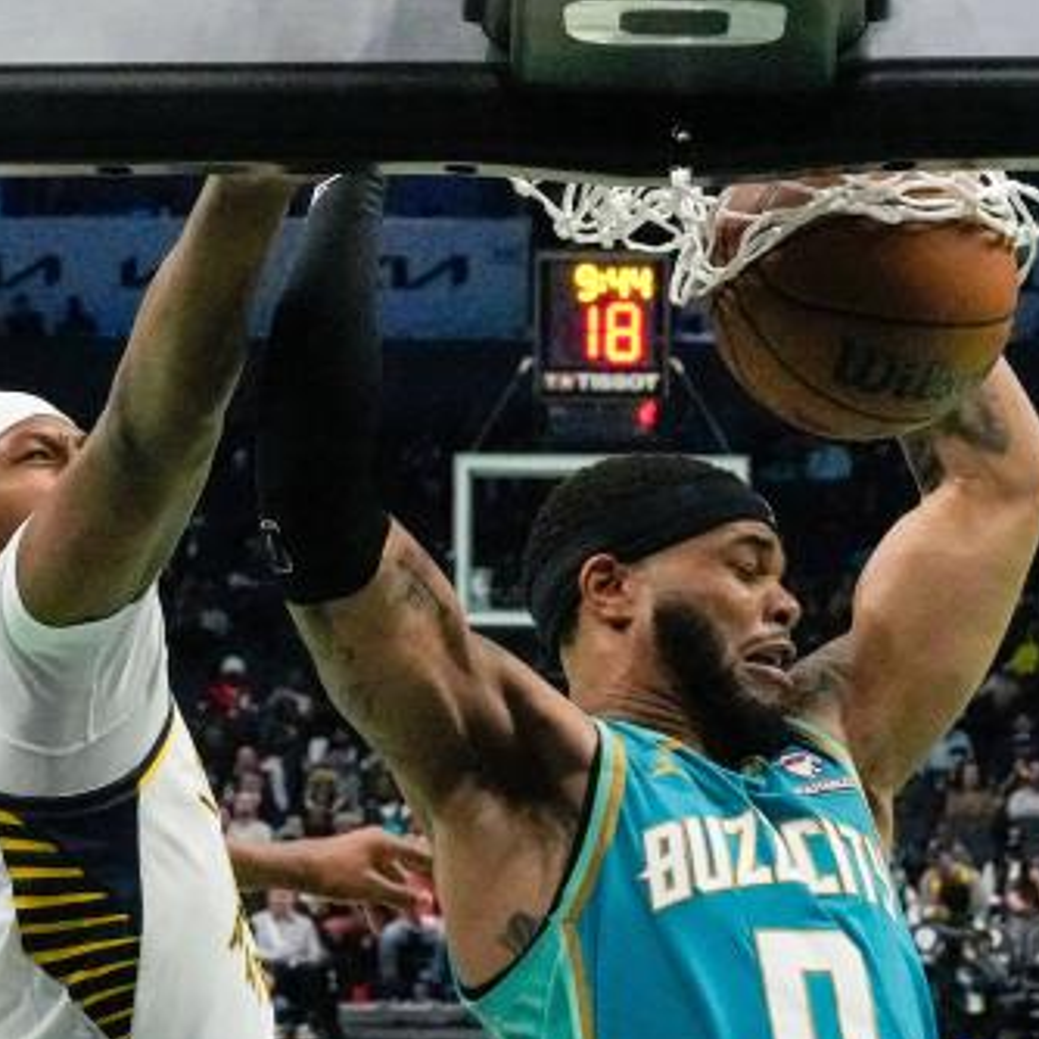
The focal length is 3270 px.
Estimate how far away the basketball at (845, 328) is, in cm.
335.7
